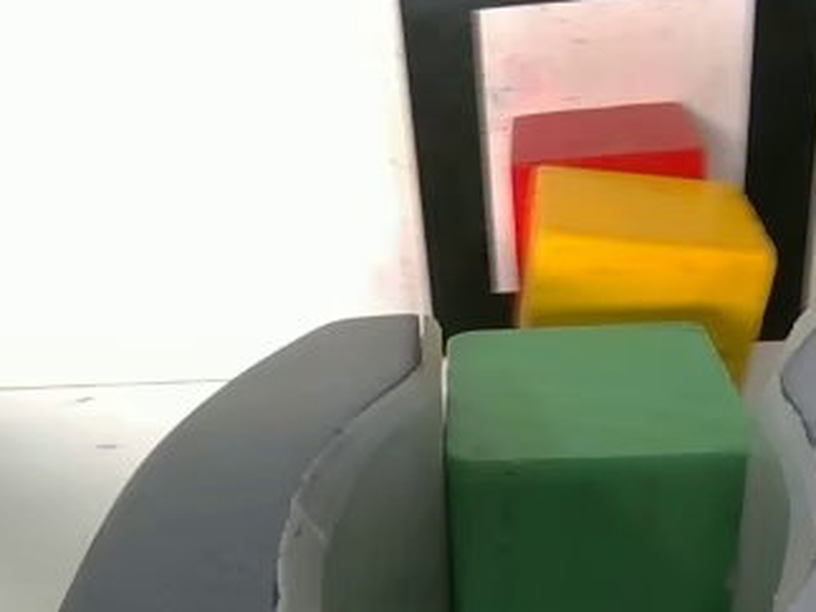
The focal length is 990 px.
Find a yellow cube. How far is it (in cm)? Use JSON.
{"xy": [627, 246], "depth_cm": 16.6}
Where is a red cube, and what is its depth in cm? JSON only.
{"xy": [650, 137], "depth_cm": 20.7}
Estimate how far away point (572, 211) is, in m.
0.177
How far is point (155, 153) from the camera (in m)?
0.248
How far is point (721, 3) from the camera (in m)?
0.219
